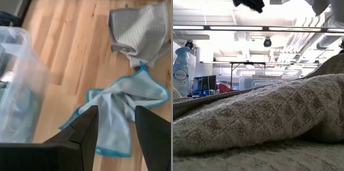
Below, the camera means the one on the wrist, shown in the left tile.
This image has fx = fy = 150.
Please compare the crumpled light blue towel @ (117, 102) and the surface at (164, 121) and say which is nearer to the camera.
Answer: It looks like the surface at (164, 121) is nearer.
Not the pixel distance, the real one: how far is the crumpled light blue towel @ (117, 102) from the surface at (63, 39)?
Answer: My estimate is 263 millimetres.
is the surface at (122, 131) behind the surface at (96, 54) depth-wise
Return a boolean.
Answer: false
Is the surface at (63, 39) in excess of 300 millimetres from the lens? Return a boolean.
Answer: true
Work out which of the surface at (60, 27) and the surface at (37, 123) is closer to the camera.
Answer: The surface at (37, 123) is closer to the camera.
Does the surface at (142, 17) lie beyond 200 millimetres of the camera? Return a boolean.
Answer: true
